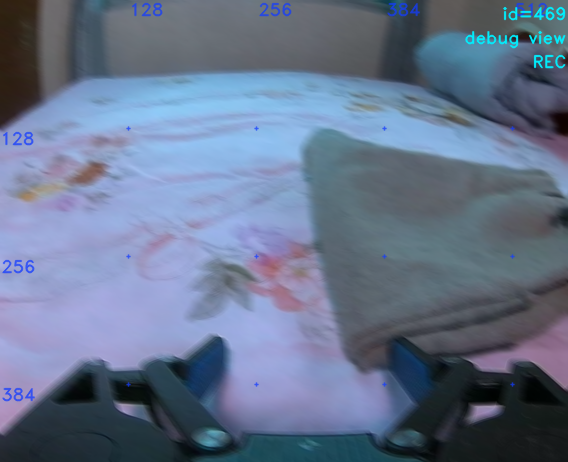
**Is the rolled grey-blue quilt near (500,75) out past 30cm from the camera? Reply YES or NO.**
YES

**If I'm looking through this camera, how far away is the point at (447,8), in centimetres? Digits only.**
150.4

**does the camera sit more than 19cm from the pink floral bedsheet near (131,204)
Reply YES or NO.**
YES

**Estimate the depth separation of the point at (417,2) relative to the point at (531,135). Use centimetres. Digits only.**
53.0

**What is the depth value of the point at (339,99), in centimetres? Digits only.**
73.2

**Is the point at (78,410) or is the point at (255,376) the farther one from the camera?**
point at (255,376)

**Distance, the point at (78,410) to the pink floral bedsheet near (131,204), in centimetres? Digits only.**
22.5

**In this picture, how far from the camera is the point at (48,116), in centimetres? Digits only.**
58.8

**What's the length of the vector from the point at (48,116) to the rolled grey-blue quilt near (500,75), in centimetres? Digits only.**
121.6

